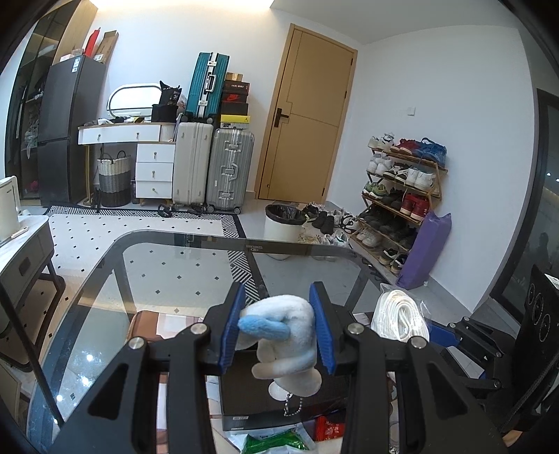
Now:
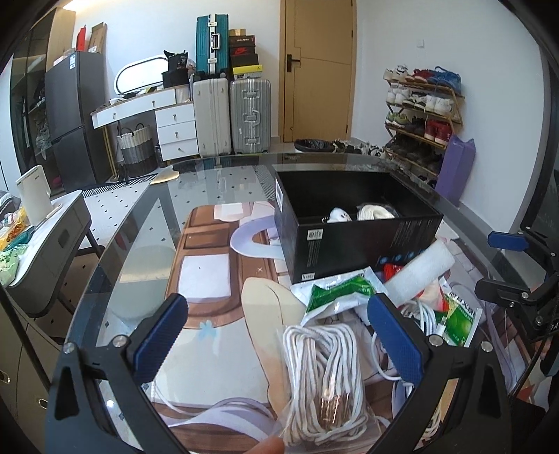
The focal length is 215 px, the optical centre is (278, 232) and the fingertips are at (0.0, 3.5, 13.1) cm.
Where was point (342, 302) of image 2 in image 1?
[274, 451]
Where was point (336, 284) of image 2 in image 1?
[269, 435]
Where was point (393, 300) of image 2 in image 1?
out of view
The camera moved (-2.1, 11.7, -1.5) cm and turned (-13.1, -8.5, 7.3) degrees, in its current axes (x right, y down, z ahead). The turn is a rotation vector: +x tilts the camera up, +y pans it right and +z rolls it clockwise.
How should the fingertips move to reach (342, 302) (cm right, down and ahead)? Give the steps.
In image 1: (274, 451)
Lens distortion: too large to triangulate
Depth by eye ≈ 15.8 cm
Right of the camera ≈ 5.1 cm
Down from the camera ≈ 5.6 cm
From the fingertips = (right, down, depth) - fingertips = (5.1, 5.6, 15.8) - (0.0, 3.5, 13.1) = (5.1, 2.1, 2.7) cm
Between the fingers? no
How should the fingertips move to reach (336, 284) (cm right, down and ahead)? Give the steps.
In image 1: (269, 435)
Lens distortion: too large to triangulate
Depth by eye ≈ 18.8 cm
Right of the camera ≈ 5.4 cm
Down from the camera ≈ 4.8 cm
From the fingertips = (right, down, depth) - fingertips = (5.4, 4.8, 18.8) - (0.0, 3.5, 13.1) = (5.4, 1.3, 5.7) cm
Between the fingers? no
